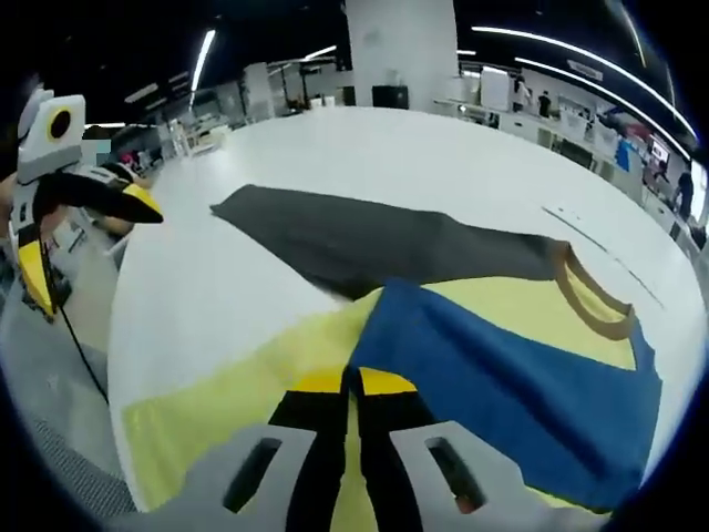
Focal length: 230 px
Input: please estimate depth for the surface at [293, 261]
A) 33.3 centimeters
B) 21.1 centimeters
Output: B)
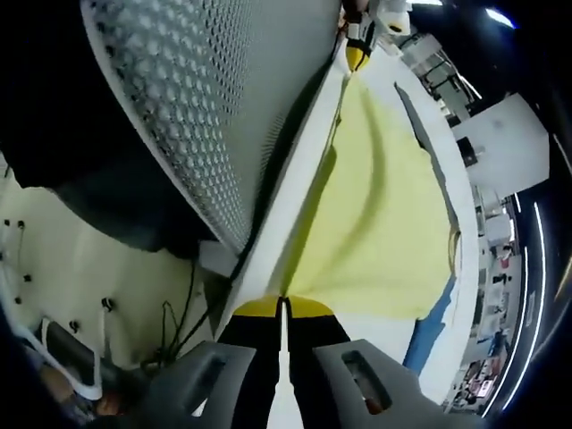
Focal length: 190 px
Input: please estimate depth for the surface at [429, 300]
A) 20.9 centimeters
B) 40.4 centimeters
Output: A)
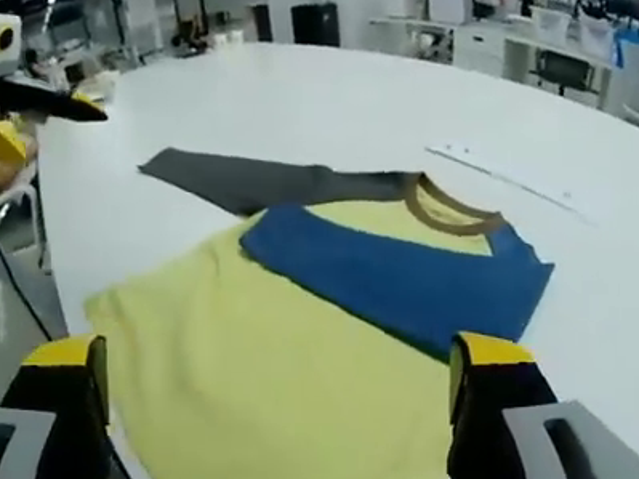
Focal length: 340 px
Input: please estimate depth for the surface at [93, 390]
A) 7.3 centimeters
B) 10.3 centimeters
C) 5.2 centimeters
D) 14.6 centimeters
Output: A)
